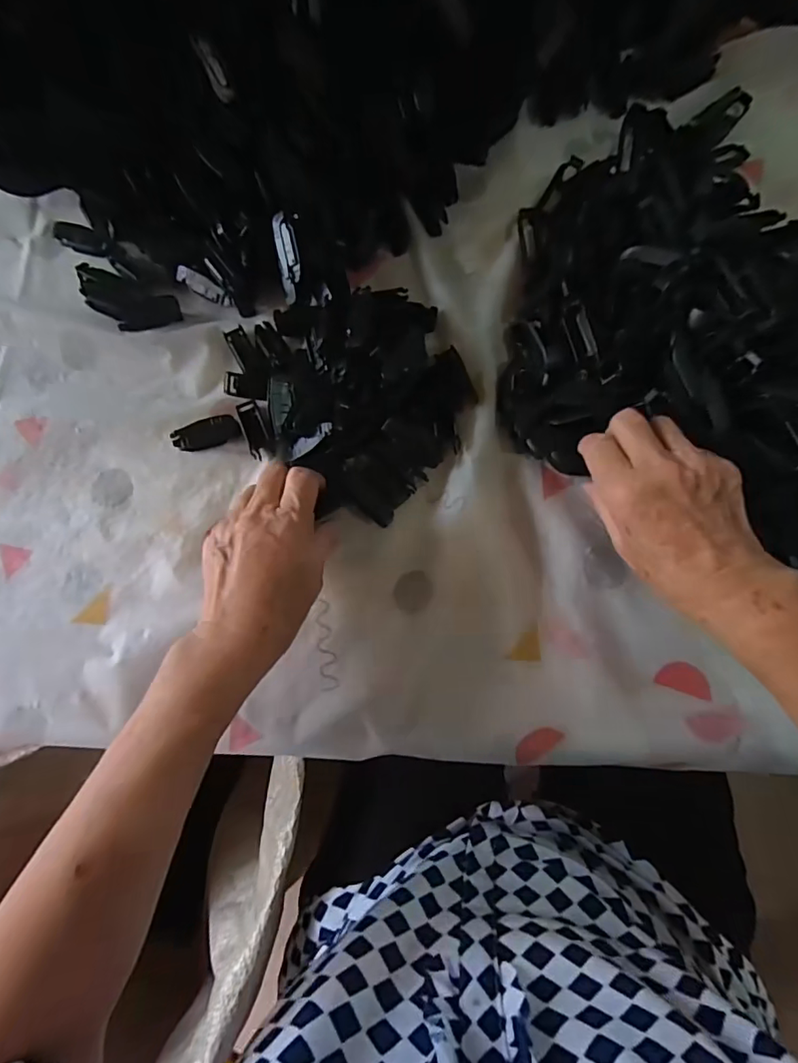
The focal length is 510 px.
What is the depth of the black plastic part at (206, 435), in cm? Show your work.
Endpoints: (172, 444), (240, 425)
Real size ≈ 5.4 cm
Size in the image = √((240 − 172)² + (444 − 425)²) = 71 px
Distance = focal length × real size / size in the image = 510 × 5.4 / 71 = 38.8 cm
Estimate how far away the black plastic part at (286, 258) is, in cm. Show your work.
Endpoints: (280, 211), (296, 301)
Real size ≈ 6.9 cm
Size in the image = √((296 − 280)² + (301 − 211)²) = 91 px
Distance = focal length × real size / size in the image = 510 × 6.9 / 91 = 38.7 cm
